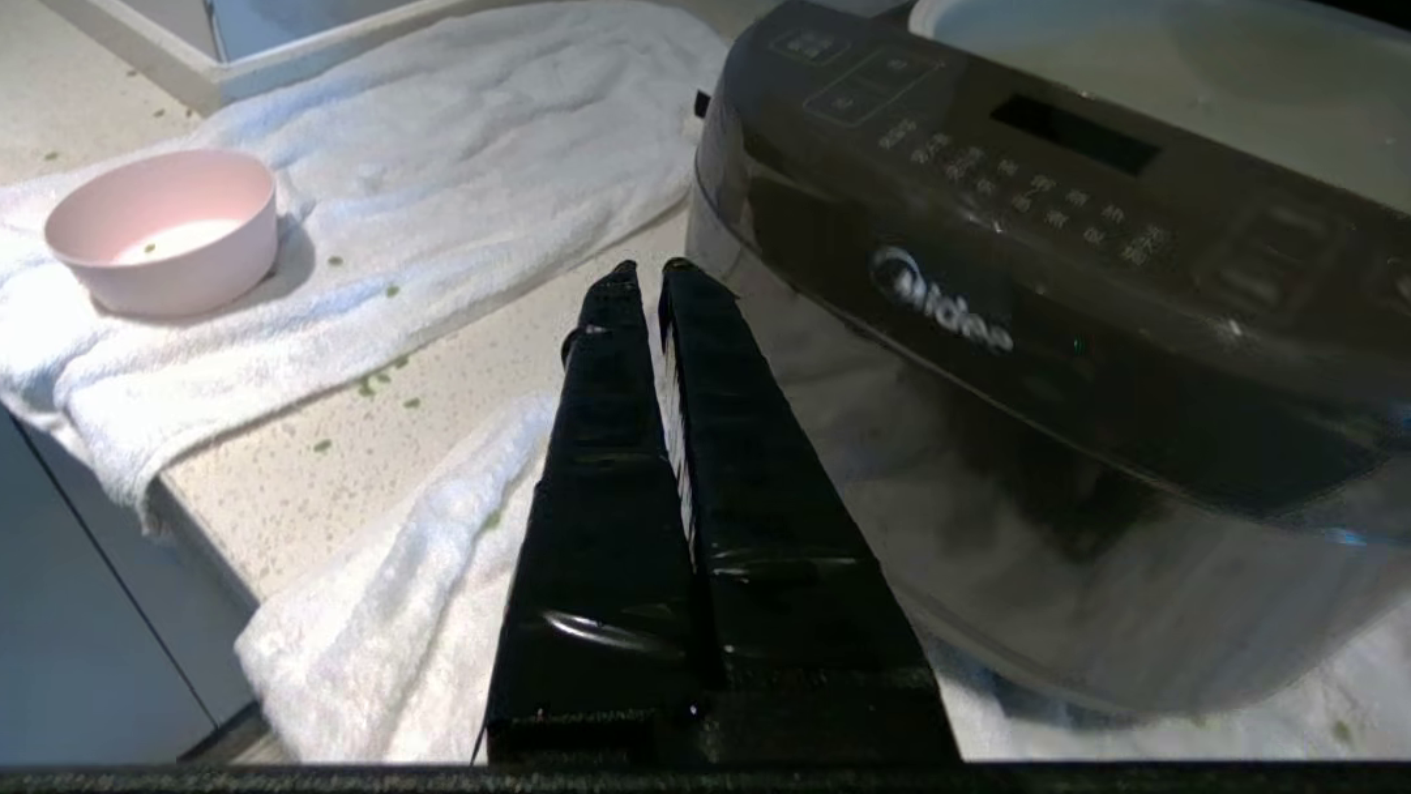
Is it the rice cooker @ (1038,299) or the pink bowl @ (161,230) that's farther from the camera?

pink bowl

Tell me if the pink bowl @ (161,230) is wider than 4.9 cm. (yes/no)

Yes

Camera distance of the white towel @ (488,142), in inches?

23.5

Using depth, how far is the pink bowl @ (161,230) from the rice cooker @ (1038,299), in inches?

18.7

